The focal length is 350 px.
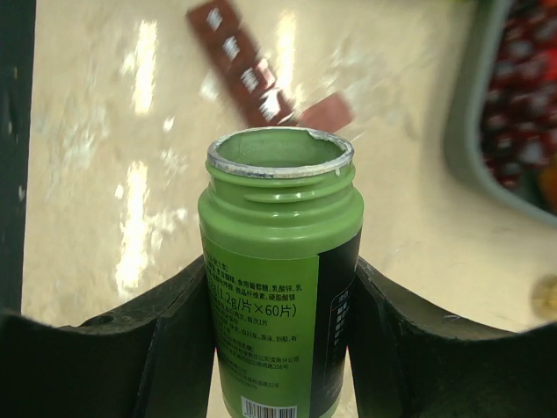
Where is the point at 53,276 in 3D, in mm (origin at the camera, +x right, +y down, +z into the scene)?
(-185, 55, 284)

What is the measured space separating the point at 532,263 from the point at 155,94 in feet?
1.32

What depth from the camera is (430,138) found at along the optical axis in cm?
33.1

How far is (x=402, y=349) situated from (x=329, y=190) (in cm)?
3.9

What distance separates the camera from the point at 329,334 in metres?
0.10

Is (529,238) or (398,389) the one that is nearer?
(398,389)

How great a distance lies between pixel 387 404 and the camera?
83mm

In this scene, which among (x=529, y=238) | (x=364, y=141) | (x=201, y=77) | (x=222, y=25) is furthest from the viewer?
(x=529, y=238)

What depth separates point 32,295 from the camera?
0.925ft

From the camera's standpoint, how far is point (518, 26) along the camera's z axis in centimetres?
29.6

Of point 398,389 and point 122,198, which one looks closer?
point 398,389

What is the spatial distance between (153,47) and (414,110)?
241mm

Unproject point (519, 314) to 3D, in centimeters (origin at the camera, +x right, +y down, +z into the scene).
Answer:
(25.1, 11.0, 34.8)

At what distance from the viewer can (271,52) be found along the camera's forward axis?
0.31m

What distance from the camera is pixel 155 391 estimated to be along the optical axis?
68mm

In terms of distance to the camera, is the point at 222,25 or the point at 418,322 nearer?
the point at 418,322

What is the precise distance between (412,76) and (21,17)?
1.109 ft

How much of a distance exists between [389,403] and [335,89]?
0.28 meters

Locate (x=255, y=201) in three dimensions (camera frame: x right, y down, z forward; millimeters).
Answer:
(-5, -2, 82)

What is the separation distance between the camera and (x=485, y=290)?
1.122ft

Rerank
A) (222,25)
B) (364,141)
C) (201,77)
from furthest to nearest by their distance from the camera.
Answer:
1. (364,141)
2. (201,77)
3. (222,25)

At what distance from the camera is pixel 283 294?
9.0cm

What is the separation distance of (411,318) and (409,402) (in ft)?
0.06
